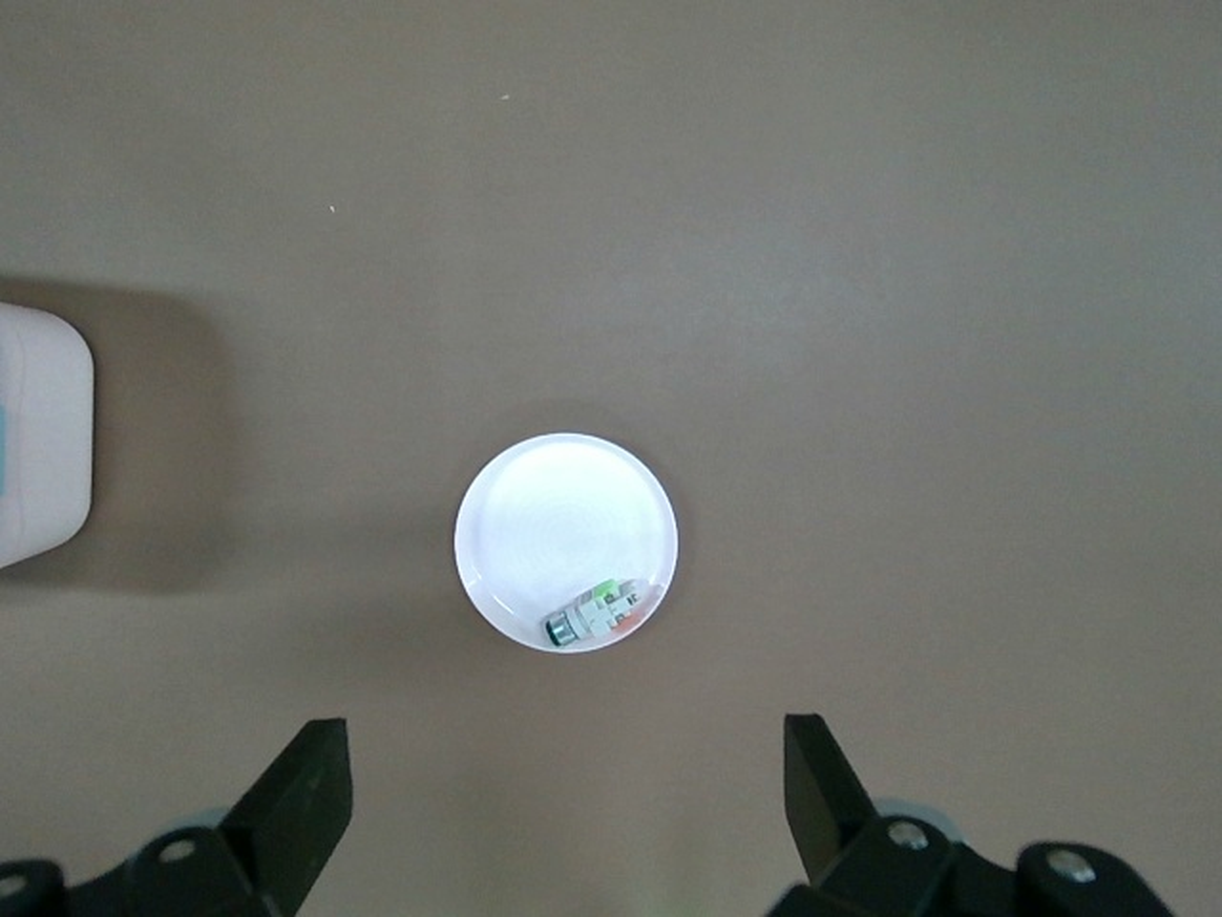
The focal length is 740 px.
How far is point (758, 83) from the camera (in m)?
0.59
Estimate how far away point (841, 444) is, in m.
0.62
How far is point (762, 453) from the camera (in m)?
0.62
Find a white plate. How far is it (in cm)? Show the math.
Pixel: (566, 514)
Opposite edges: (455, 543), (676, 543)
Size in the image = 676 - 455 = 221 px
Real size ≈ 18.4 cm
Depth = focal length × real size / size in the image = 740 × 18.4 / 221 = 61.6 cm
